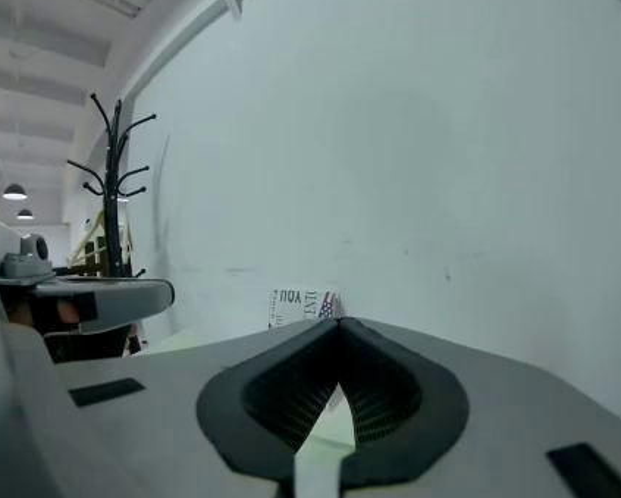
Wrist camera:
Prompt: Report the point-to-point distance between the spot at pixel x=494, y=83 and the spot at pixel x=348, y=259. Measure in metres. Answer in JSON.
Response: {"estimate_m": 0.494}

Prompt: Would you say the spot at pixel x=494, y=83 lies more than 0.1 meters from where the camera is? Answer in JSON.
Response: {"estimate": true}

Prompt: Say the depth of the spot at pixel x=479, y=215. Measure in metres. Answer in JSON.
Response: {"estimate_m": 0.344}

